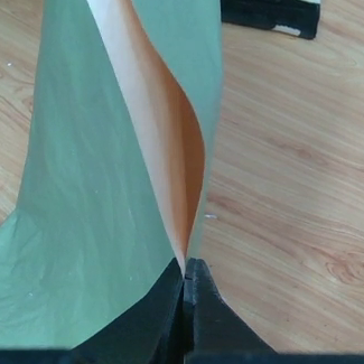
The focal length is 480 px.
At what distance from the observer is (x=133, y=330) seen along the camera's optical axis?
8.9 centimetres

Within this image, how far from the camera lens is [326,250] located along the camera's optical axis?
14.82 inches

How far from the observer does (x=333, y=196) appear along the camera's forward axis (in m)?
0.397

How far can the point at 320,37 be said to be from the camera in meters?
0.466

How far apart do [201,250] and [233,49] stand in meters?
0.196

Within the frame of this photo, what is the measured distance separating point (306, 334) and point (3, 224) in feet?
0.794

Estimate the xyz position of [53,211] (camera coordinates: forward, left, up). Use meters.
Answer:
(0.353, 0.093, -0.021)

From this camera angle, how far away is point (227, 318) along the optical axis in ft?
0.311

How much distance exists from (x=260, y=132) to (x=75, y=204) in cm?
17.3

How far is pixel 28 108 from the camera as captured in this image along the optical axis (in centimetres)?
41.7

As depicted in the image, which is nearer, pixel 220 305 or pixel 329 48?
pixel 220 305

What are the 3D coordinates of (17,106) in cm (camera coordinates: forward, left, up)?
(41.7, 13.8, 6.4)

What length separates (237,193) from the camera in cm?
39.4

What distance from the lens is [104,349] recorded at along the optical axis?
7.9cm

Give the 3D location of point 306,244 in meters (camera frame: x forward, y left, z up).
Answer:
(0.378, -0.100, -0.050)

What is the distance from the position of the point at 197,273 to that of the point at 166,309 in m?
0.030

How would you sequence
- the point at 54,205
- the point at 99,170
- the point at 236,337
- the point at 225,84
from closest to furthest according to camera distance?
the point at 236,337
the point at 99,170
the point at 54,205
the point at 225,84

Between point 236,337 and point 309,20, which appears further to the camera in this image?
point 309,20

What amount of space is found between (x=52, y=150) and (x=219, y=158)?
0.136 metres

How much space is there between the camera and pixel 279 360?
0.107 feet

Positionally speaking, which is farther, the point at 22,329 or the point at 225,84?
the point at 225,84

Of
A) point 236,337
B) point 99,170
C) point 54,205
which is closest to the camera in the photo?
point 236,337

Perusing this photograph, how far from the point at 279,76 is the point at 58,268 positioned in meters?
0.257
